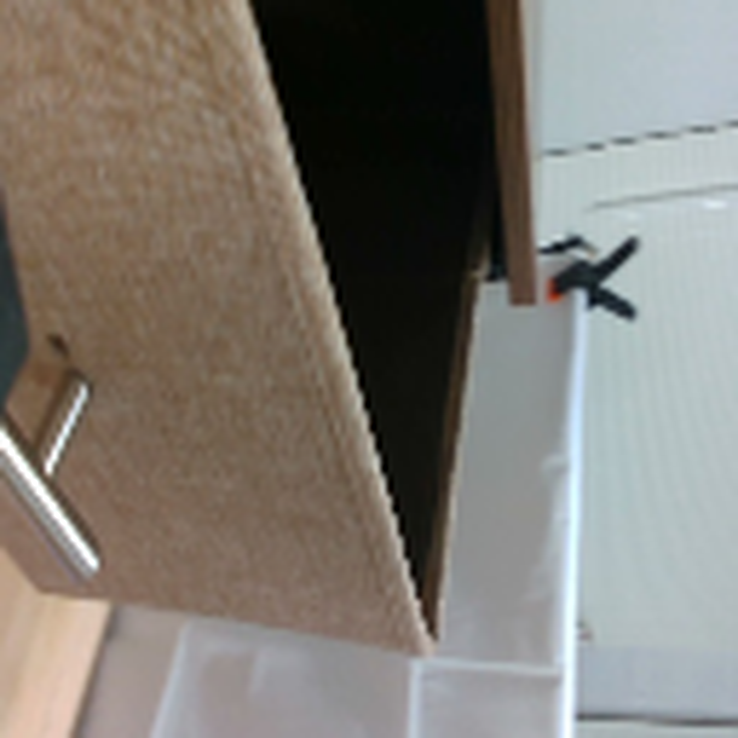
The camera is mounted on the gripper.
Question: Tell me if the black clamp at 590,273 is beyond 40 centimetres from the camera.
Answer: Yes.

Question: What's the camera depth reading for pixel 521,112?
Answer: Somewhere near 31.9 centimetres.

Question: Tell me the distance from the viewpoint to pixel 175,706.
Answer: 66.2 centimetres, roughly.

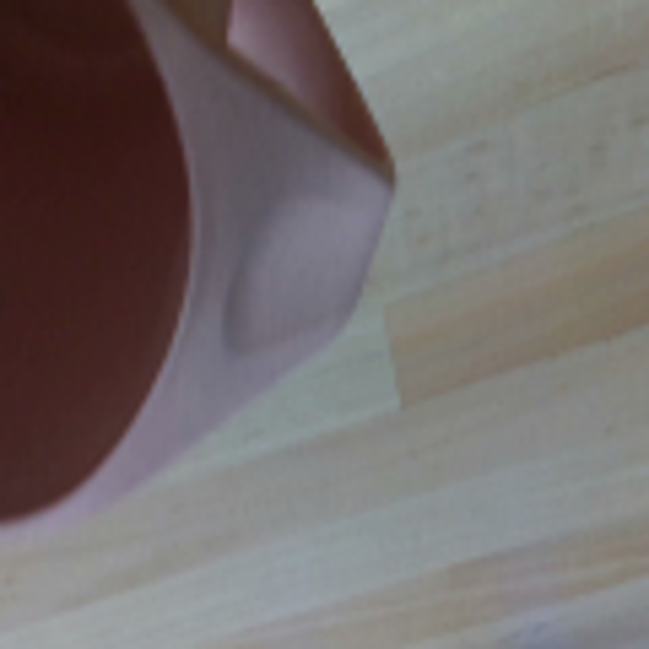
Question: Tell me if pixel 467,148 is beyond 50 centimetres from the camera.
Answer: No.

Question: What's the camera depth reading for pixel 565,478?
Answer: Somewhere near 25.6 centimetres.

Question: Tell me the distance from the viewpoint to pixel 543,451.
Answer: 25.0 centimetres, roughly.

